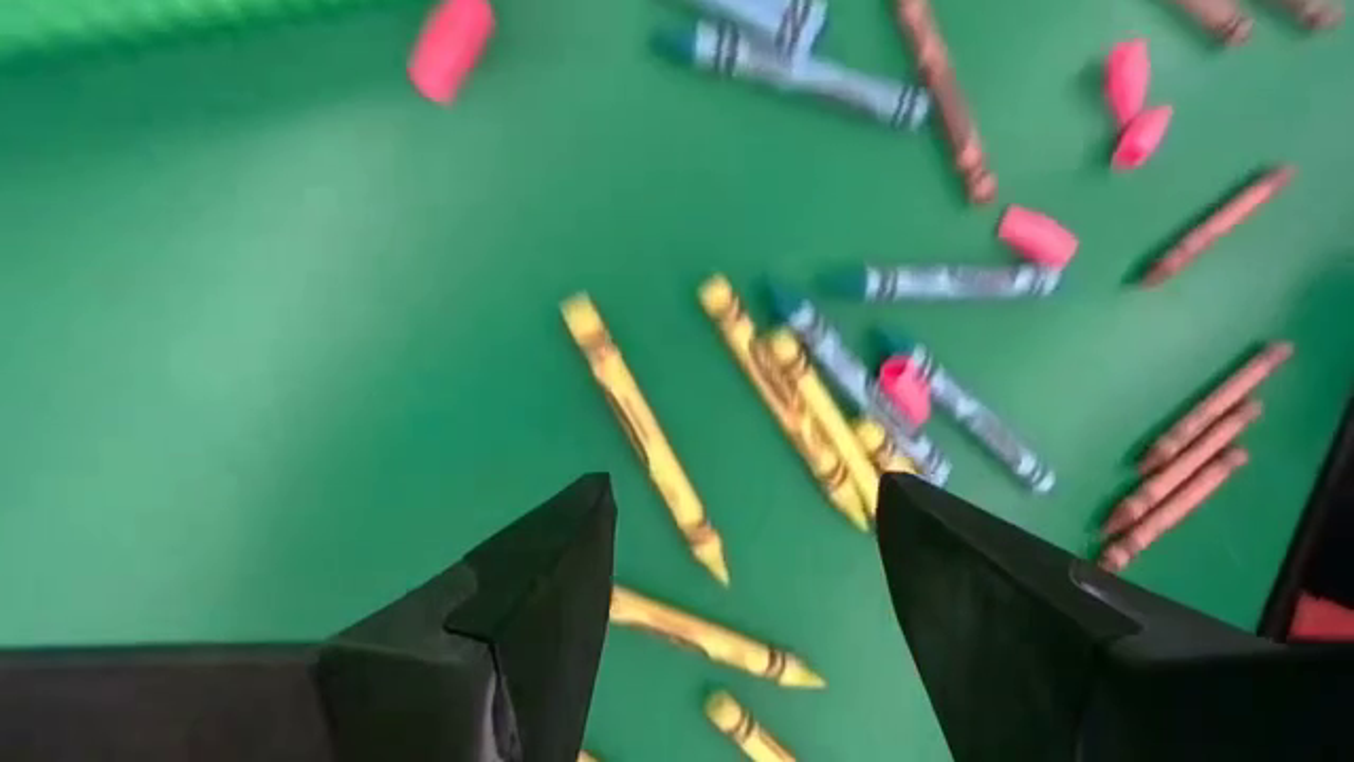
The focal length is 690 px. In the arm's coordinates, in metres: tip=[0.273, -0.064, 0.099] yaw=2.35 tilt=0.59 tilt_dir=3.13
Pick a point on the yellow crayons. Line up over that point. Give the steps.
Yellow crayons: pixel (639, 432)
Going straight down, the gripper lands at: (586, 472)
Error right in the image ≈ 0.014 m
Error up in the image ≈ 0.010 m
Image right, in the arm's axes = (cos(yaw), sin(yaw)) = (cos(2.35), sin(2.35)) = (-0.703, 0.711)
Image up, in the arm's axes = (-sin(yaw), cos(yaw)) = (-0.711, -0.703)
Move = error right × image right + error up × image up = 0.014 × (-0.703, 0.711) + 0.010 × (-0.711, -0.703) = (-0.017, 0.003) m
Goal = tip + move = (0.273, -0.064) + (-0.017, 0.003) = (0.256, -0.061) m
Distance to move = √((-0.017)² + 0.003²) = 0.017 m
Lined up before the move (within 0.02 m)? 0.017 < 0.02, so yes
